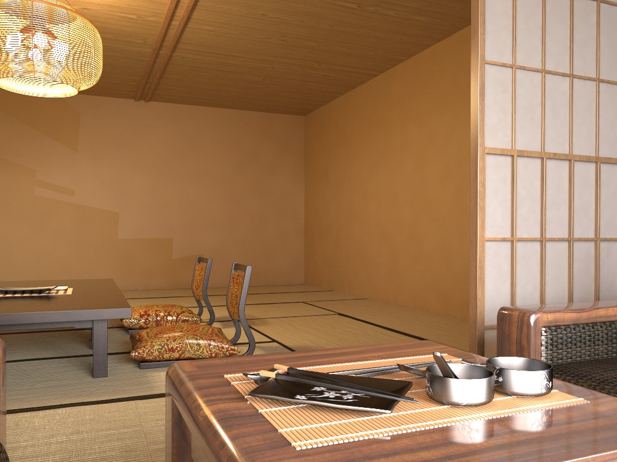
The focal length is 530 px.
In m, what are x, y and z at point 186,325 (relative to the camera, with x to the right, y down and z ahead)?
(-0.75, 0.51, 3.28)

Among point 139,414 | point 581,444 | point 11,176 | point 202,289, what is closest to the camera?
point 581,444

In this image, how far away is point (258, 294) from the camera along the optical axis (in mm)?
6560

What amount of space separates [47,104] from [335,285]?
423 centimetres

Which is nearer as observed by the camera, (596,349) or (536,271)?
(596,349)

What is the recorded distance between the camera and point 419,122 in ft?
17.0

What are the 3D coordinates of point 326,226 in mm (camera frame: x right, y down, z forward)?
(247, -204, 7177)

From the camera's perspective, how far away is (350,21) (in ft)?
14.5

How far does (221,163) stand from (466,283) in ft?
13.5

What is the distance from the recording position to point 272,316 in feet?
15.6

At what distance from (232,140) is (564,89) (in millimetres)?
4946

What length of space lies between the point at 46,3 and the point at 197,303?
2.41 meters

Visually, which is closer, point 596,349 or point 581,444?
point 581,444

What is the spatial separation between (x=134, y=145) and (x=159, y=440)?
5763 mm

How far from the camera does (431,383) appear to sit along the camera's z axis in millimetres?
666

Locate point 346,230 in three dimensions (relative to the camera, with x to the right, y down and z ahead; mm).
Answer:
(468, -137, 6646)

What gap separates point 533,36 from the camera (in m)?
3.45

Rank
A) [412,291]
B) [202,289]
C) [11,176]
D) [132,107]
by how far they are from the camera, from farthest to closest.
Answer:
[132,107]
[11,176]
[412,291]
[202,289]

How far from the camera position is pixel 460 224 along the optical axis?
4.62 meters

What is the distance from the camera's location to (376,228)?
5942mm

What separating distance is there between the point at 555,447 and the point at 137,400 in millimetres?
2079

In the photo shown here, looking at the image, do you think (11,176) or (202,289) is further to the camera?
(11,176)

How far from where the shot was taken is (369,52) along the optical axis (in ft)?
16.9
